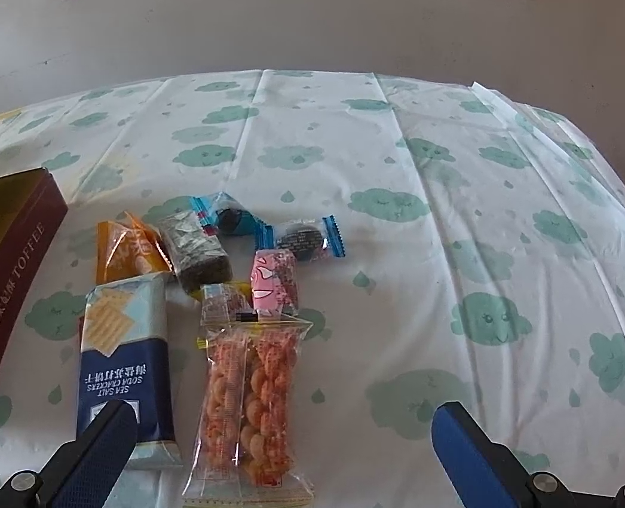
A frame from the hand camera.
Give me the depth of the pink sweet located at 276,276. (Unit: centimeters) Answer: 22 cm
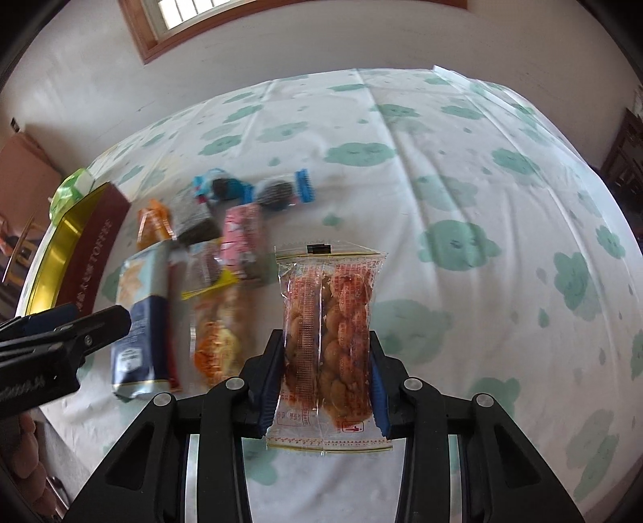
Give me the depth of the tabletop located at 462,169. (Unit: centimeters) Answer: 20 cm
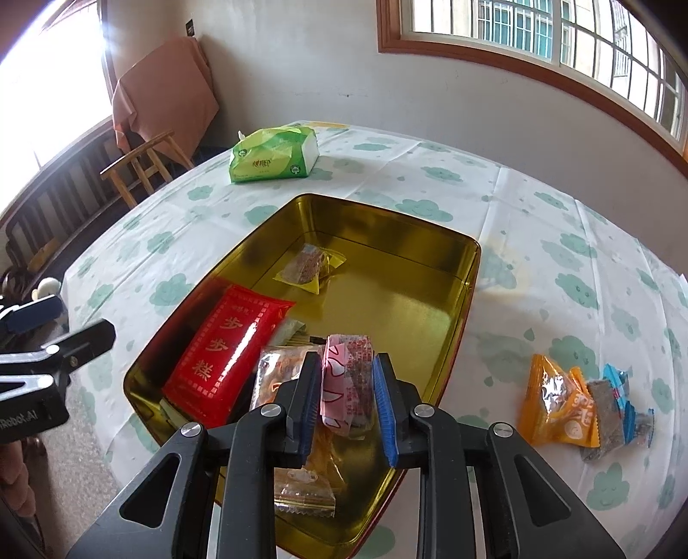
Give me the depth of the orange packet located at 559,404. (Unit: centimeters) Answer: 12 cm
